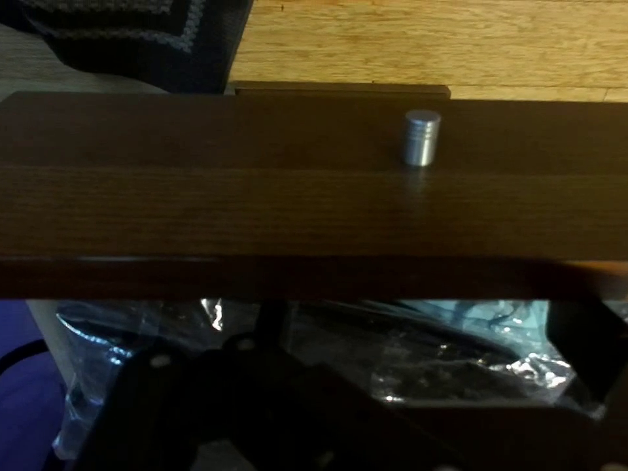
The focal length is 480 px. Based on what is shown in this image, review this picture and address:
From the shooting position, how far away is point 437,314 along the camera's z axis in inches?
7.18

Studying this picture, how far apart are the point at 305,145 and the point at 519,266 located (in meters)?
0.09

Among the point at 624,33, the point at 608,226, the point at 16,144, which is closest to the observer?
the point at 608,226

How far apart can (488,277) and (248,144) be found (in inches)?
3.83

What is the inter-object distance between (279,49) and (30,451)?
701 millimetres

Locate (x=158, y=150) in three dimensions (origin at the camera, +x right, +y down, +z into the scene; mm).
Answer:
(-55, -30, 174)

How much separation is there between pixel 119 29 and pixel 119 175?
0.66 meters

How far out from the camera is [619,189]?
0.16m

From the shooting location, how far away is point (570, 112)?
8.05 inches

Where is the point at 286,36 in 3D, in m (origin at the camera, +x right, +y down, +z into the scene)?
(-0.042, -0.308, 0.746)

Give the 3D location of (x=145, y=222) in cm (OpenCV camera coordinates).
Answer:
(-4.8, -0.4, 14.0)

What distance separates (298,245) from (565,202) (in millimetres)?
87

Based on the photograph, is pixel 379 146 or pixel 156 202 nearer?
pixel 156 202

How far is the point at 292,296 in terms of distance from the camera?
13.6 centimetres

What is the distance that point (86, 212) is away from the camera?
14.4 centimetres

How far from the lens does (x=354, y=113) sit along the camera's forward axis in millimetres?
201

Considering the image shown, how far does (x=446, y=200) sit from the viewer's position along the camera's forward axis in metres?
0.15

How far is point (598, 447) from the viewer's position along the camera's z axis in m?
0.07

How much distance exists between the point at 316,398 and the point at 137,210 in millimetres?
86

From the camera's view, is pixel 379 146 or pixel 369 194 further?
pixel 379 146

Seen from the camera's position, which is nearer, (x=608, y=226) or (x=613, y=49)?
(x=608, y=226)

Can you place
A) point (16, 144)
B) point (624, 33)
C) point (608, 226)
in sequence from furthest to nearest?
point (624, 33) → point (16, 144) → point (608, 226)

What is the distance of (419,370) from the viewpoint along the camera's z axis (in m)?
0.18
